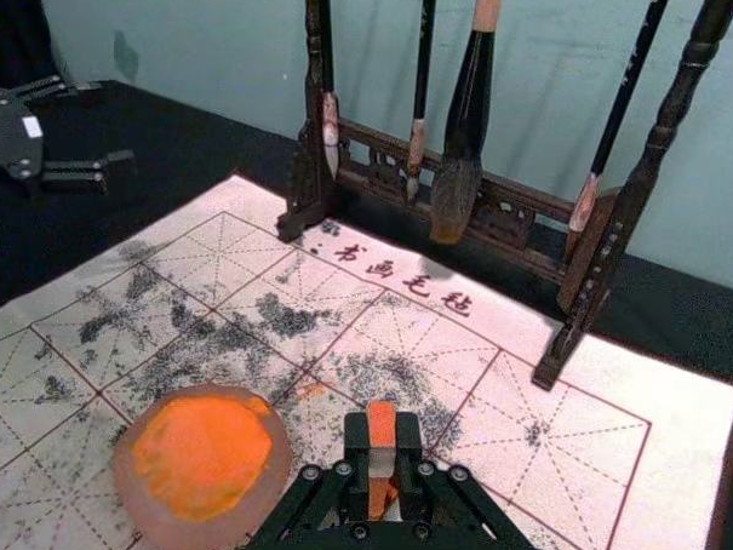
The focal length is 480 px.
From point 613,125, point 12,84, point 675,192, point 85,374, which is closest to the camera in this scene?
point 613,125

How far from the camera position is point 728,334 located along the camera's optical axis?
34.9cm

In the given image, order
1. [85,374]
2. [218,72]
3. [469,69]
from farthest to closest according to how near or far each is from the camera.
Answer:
[218,72]
[85,374]
[469,69]

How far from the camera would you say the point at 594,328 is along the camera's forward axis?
35.5cm

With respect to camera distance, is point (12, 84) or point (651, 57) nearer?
point (651, 57)

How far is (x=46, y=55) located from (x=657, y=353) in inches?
39.69

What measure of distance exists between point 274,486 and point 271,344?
0.111 meters

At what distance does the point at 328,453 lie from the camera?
0.933 ft

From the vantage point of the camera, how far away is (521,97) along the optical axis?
40.8cm

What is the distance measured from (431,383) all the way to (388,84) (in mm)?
309

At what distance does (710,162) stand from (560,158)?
0.107m

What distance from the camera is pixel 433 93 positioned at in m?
0.451

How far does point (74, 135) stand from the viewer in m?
0.607

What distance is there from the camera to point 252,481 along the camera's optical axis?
256 mm

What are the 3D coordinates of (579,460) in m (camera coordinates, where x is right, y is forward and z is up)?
(0.125, 0.280, -0.109)

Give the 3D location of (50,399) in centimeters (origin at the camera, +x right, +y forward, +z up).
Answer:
(-21.3, 31.5, -8.4)

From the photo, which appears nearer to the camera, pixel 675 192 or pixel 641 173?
pixel 641 173

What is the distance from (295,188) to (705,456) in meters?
0.348

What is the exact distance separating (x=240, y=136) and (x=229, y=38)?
11.5 centimetres

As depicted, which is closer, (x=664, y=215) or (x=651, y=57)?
(x=651, y=57)

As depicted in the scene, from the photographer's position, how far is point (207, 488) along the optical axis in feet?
0.829

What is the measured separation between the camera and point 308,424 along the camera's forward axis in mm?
300

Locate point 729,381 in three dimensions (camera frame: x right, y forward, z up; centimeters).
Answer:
(23.8, 31.4, -6.9)
